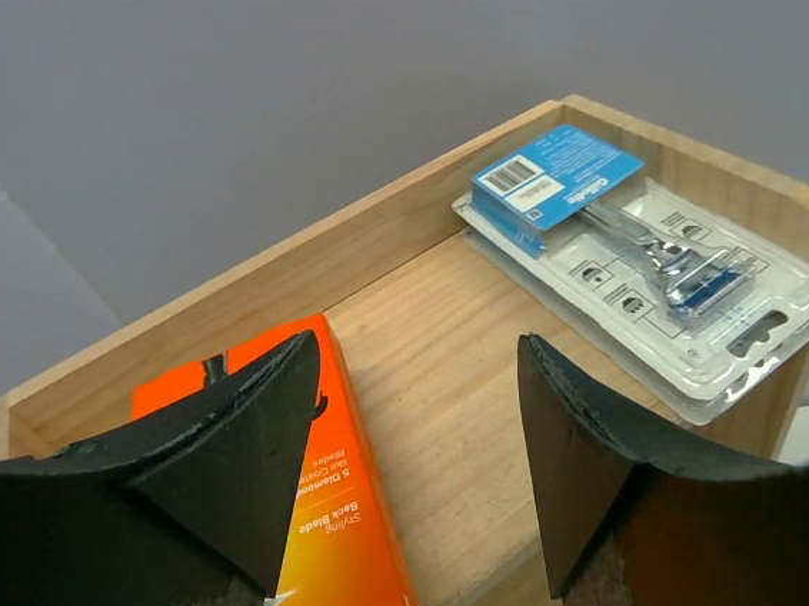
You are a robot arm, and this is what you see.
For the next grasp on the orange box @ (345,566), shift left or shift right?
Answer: left
